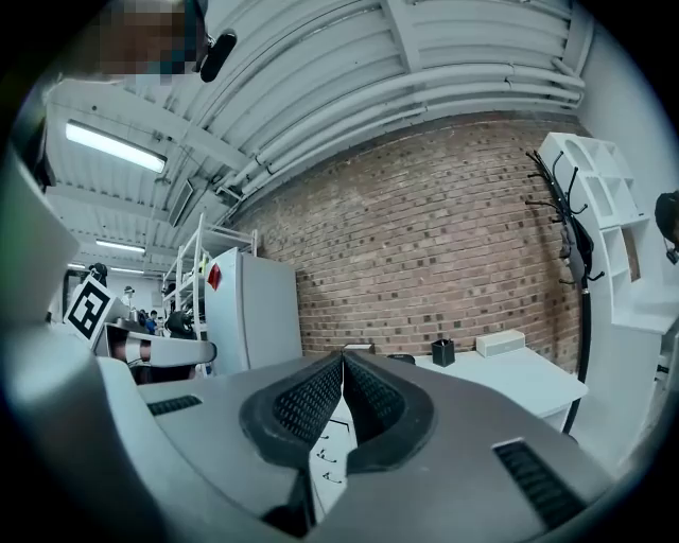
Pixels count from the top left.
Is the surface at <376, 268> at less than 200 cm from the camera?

Yes

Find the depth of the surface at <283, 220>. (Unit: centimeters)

Roughly 156.6 cm

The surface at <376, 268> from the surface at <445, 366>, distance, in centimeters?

Roughly 72.1 cm

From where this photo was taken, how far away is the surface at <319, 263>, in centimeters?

Roughly 130.1 cm

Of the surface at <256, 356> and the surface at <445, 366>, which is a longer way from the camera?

The surface at <256, 356>

